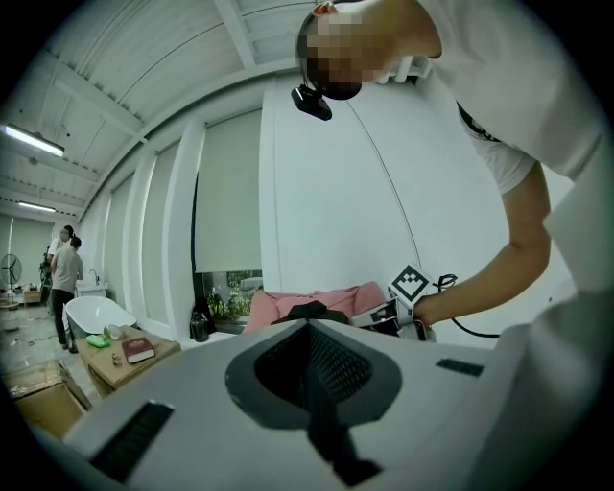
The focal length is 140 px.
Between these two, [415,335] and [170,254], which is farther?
[170,254]

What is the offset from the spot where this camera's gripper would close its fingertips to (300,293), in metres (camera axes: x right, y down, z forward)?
(-0.032, 0.207, 0.651)

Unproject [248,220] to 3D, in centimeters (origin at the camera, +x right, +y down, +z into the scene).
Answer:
(-43.9, -20.4, 107.9)

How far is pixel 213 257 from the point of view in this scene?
1.108 meters

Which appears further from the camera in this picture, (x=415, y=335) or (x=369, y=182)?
(x=369, y=182)

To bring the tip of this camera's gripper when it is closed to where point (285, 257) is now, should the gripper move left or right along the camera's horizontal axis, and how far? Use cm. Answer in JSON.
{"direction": "left", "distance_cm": 11.6}

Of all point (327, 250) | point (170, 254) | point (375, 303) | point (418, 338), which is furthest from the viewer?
point (170, 254)

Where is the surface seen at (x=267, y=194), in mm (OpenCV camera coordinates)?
(-221, -303, 800)

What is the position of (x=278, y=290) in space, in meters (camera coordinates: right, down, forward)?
(-0.144, 0.241, 0.765)

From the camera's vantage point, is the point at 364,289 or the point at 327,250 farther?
the point at 327,250

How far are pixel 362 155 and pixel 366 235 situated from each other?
0.511 m

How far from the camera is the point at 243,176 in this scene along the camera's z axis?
3.607 feet

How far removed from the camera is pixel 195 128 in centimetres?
104.8

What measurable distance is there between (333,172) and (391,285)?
748 mm

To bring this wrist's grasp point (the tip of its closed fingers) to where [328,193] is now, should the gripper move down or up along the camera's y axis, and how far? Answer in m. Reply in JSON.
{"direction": "up", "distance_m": 0.356}

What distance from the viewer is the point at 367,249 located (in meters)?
0.751

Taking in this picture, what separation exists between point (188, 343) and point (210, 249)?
82.1cm

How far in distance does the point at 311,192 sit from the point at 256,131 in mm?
957

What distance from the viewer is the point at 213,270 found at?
1105mm

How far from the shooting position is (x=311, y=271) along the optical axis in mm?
771

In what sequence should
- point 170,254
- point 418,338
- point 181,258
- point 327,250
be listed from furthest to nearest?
point 181,258 → point 170,254 → point 327,250 → point 418,338

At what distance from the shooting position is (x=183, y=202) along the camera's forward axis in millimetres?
1037

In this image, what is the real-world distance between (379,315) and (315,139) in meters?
1.017

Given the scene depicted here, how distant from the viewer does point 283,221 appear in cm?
80.2

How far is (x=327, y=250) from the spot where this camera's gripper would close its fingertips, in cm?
67.1

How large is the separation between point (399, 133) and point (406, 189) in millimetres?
466

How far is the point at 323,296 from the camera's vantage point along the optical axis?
672 mm
